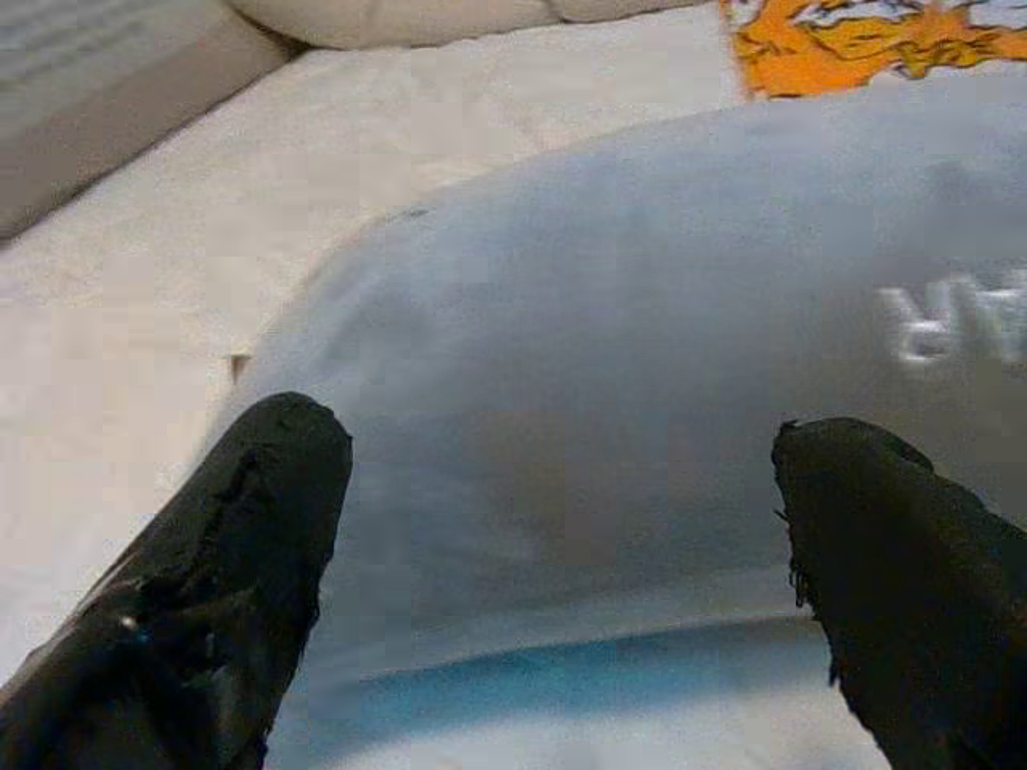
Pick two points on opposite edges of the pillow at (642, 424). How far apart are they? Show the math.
Real size ≈ 15.3 cm
Opposite edges: (598, 140), (674, 628)
Apparent size = √((674 - 598)² + (628 - 140)²) = 494 px
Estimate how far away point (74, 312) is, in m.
0.500
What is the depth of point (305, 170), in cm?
65.6
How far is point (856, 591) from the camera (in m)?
0.080
